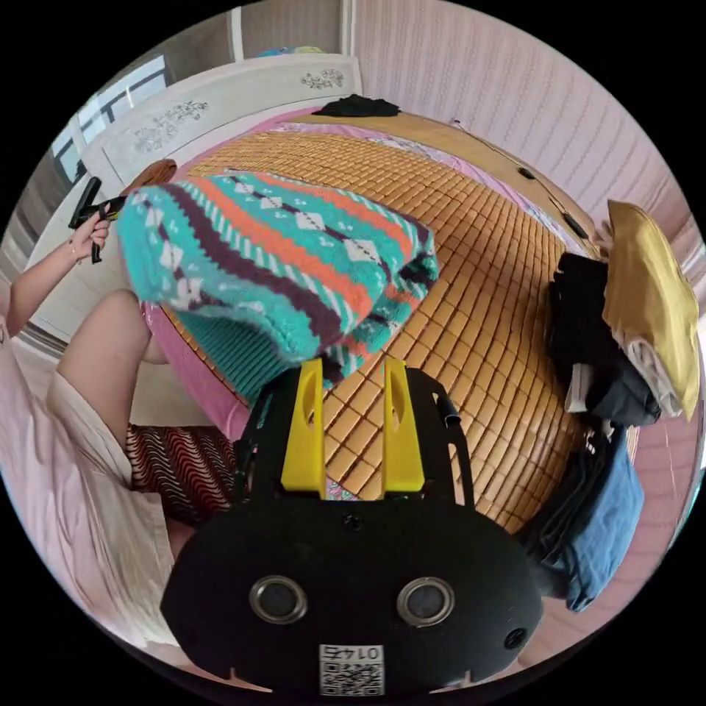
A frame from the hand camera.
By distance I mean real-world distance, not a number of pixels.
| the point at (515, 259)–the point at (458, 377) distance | 0.35 m. |
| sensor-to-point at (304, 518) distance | 0.04 m. |
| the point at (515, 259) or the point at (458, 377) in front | The point at (458, 377). |
